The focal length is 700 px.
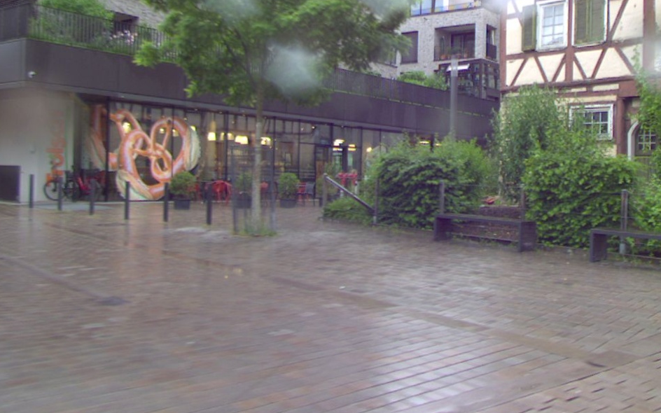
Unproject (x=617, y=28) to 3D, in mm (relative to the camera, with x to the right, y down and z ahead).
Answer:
(7376, -4391, 17183)

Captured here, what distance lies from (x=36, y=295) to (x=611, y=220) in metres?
8.70

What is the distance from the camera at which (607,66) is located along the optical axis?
17.4m

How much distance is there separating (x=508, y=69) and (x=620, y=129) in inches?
154

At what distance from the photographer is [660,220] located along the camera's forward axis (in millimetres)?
11331

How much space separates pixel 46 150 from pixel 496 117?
588 inches

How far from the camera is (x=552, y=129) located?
41.1ft

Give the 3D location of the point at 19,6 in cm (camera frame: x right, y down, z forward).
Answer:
(-908, -565, 2091)

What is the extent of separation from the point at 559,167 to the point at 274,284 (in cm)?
595

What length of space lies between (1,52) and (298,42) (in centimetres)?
1285

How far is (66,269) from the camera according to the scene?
9.49m

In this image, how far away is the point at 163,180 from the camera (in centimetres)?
2478

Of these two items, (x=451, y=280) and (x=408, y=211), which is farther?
(x=408, y=211)

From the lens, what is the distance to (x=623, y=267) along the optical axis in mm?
10430

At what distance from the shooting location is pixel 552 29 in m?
19.0

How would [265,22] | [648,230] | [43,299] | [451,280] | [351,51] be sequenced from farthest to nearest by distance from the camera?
1. [351,51]
2. [265,22]
3. [648,230]
4. [451,280]
5. [43,299]

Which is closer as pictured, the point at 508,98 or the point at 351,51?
the point at 351,51

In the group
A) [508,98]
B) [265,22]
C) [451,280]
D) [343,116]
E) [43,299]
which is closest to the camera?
[43,299]

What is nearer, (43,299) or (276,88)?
(43,299)

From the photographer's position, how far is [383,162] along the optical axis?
15.5 meters

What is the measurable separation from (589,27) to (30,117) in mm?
17644

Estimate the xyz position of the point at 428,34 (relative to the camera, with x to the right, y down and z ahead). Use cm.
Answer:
(757, -1261, 5209)

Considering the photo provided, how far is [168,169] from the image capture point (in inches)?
981
